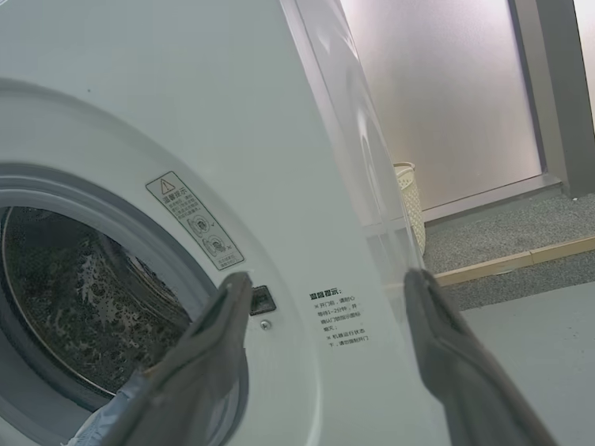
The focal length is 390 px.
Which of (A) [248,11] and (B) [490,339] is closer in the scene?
(A) [248,11]

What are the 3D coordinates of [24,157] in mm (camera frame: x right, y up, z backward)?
(-203, 48, -301)

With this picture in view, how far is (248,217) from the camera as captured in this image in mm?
259

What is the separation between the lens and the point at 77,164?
29.4 cm

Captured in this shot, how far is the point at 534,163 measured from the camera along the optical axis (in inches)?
42.18

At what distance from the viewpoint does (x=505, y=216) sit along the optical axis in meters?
1.03

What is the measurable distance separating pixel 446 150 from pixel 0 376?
108.5cm

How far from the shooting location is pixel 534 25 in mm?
881

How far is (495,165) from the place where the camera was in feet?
3.60

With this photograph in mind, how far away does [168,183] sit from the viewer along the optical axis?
11.15 inches

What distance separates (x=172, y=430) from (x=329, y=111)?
21.0cm

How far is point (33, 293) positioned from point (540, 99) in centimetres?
116.0

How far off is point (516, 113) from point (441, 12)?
0.34m

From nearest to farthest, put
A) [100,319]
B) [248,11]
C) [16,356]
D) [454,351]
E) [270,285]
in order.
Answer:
[454,351], [248,11], [270,285], [16,356], [100,319]

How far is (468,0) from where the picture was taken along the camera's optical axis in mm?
959

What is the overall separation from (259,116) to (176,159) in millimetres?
64

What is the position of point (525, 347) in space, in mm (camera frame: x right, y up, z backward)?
(468, -258, -762)

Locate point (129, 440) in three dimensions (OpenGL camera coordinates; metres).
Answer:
(-0.027, -0.035, -0.063)

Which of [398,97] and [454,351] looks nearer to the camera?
[454,351]

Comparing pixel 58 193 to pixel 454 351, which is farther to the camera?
pixel 58 193

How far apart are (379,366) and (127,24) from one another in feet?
0.90

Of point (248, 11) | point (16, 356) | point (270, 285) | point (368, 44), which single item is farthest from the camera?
point (368, 44)

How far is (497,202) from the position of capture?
1074mm
